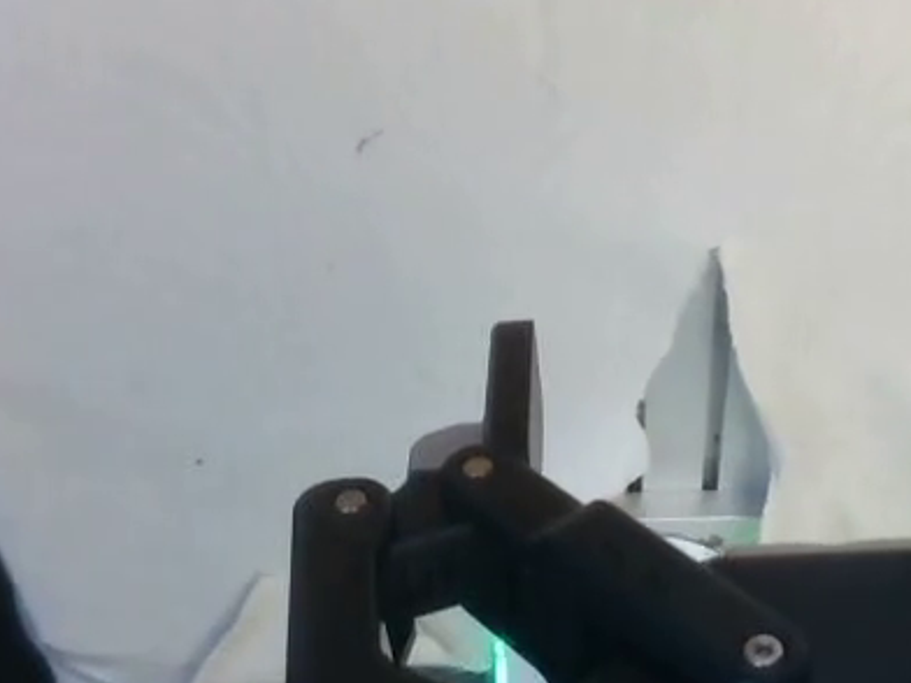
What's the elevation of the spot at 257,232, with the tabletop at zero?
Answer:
0.0 cm
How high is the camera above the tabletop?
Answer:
51.8 cm
